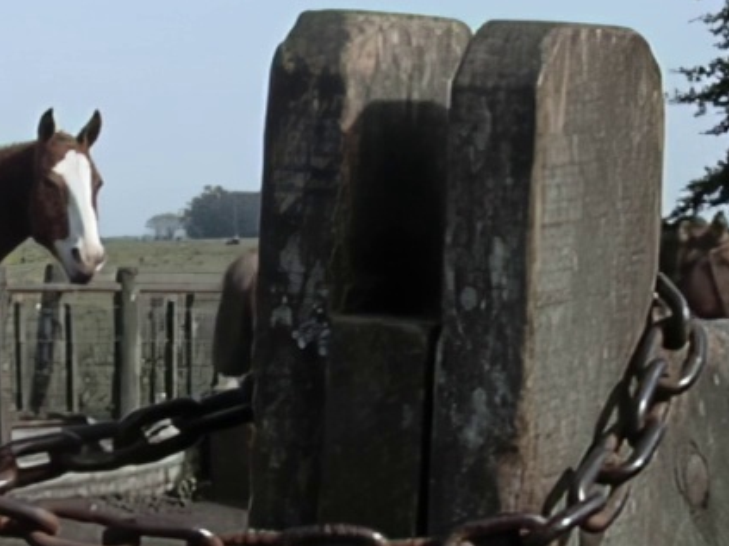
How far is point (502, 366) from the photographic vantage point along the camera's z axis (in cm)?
158

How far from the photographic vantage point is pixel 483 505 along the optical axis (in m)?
1.59

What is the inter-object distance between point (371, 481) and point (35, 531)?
0.25 m

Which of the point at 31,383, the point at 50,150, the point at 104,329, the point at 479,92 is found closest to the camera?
the point at 479,92

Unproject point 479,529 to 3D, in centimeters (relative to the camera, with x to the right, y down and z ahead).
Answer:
(8, 18, 156)

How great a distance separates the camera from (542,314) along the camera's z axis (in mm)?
1596

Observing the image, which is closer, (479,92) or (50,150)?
(479,92)

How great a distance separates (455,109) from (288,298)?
187 millimetres

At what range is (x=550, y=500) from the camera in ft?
5.30

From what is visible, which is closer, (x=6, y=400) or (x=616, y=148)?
(x=616, y=148)

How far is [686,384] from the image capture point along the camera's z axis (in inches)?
66.9

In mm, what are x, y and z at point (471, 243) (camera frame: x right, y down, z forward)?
(75, -21, 1586)

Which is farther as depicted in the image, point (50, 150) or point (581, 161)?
point (50, 150)

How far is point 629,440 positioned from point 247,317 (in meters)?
10.2

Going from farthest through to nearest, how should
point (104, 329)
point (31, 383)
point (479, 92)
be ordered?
point (104, 329) > point (31, 383) > point (479, 92)

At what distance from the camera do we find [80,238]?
1037 centimetres

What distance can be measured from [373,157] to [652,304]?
253 millimetres

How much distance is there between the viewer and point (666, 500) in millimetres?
1770

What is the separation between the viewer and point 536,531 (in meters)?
1.57

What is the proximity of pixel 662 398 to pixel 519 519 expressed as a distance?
0.61 ft

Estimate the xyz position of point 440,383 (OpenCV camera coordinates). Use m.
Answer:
(0.05, 0.08, 1.59)

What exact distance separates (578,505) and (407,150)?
11.7 inches

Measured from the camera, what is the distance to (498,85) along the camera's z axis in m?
1.59
